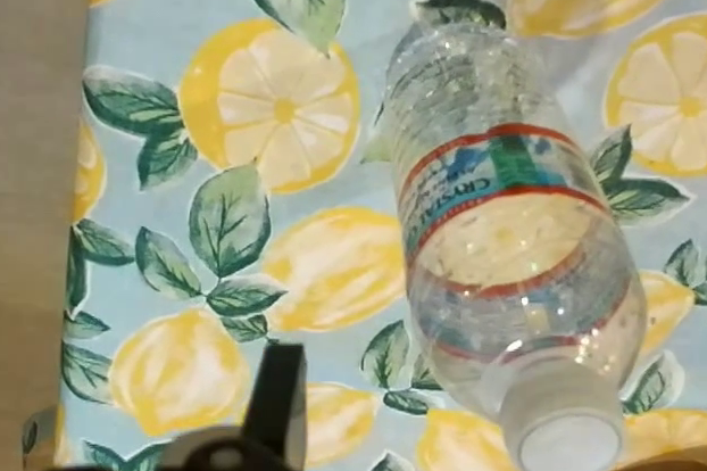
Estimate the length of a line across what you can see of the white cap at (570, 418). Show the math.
Physical size ≈ 2.7 cm
Opposite edges: (505, 434), (621, 407)
Size in pixels = √((621 − 505)² + (434 − 407)²) = 119 px
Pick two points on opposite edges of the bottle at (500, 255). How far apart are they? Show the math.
Physical size ≈ 5.8 cm
Opposite edges: (407, 291), (611, 213)
Size in pixels = √((611 − 407)² + (291 − 213)²) = 218 px
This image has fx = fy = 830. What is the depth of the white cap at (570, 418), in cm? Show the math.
Depth = focal length × physical size / size in pixels = 830 × 2.7 / 119 = 18.8 cm
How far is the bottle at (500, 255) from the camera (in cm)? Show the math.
Depth = focal length × physical size / size in pixels = 830 × 5.8 / 218 = 22.1 cm
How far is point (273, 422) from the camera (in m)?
0.126
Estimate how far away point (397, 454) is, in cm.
47.8
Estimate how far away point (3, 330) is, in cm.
137.3
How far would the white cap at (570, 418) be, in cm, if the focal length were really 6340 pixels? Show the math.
Depth = focal length × physical size / size in pixels = 6340 × 2.7 / 119 = 143.8 cm
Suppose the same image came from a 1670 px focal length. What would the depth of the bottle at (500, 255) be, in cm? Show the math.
Depth = focal length × physical size / size in pixels = 1670 × 5.8 / 218 = 44.4 cm
